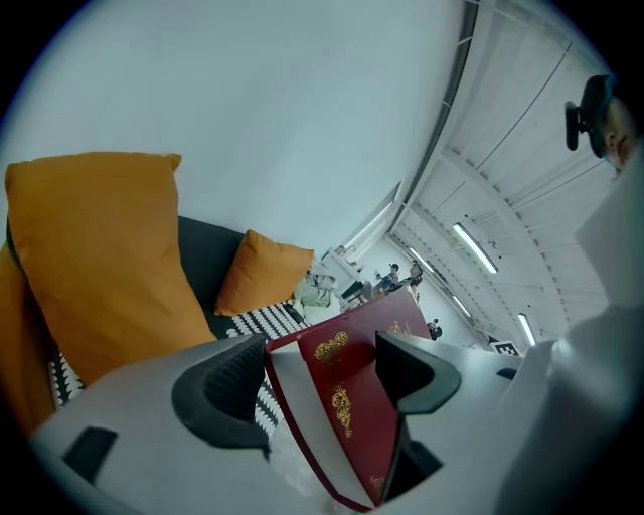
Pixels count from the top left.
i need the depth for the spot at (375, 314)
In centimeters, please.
approx. 9.9 centimeters
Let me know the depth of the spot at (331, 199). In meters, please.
approx. 0.978 meters
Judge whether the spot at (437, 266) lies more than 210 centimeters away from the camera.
yep
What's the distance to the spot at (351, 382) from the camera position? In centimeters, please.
approx. 7.3 centimeters
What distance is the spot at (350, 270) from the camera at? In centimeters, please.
approx. 173.2 centimeters
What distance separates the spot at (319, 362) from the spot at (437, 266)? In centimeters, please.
approx. 542.0 centimeters
